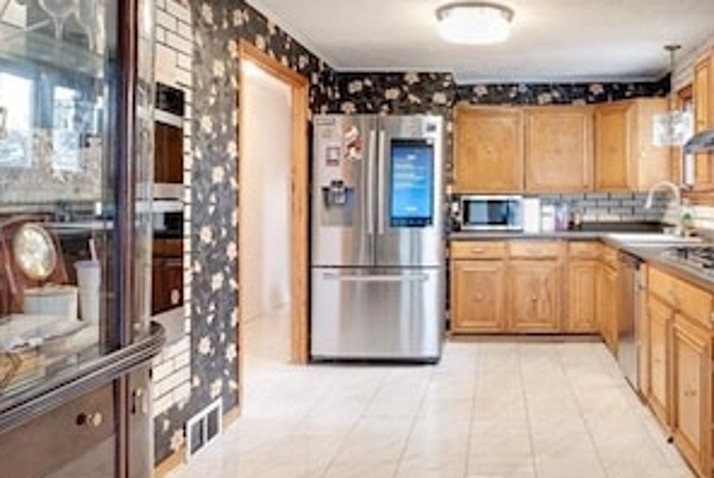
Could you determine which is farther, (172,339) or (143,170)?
(172,339)

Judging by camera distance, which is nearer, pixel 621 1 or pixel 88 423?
pixel 88 423

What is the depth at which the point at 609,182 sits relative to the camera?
211 inches

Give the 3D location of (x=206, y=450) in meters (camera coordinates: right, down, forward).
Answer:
(-0.67, 0.99, 3.44)

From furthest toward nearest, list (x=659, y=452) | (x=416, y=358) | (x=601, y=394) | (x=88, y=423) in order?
(x=416, y=358), (x=601, y=394), (x=659, y=452), (x=88, y=423)

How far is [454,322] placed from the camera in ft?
18.1

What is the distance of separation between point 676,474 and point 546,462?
1.88 feet

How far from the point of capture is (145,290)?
1927 mm

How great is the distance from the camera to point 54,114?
1741 millimetres

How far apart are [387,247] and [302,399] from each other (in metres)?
1.22

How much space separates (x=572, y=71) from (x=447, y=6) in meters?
2.13

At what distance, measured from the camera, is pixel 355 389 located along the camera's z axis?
14.2ft

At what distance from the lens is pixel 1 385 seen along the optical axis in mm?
1490

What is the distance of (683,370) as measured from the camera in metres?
2.74

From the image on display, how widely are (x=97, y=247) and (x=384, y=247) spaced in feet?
10.3

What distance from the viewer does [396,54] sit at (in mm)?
5002

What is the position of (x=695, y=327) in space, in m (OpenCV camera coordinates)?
(1.41, 0.37, 2.56)

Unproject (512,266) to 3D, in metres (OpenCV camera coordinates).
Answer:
(1.31, 0.23, 5.38)

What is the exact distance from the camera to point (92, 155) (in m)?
1.79

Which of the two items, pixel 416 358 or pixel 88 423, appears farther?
pixel 416 358

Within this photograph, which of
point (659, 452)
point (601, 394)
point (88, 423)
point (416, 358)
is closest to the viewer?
point (88, 423)

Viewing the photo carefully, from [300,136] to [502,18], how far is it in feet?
6.09

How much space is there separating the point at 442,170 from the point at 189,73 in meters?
2.14
